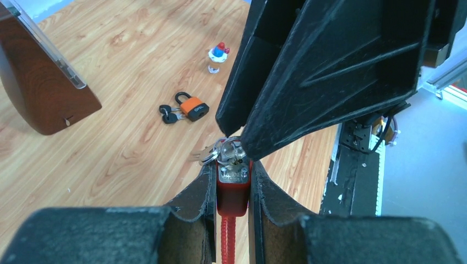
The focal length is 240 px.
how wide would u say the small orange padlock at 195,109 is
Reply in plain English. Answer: Approximately 4.3 cm.
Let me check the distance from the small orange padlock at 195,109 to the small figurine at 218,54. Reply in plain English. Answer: Just about 13.8 cm.
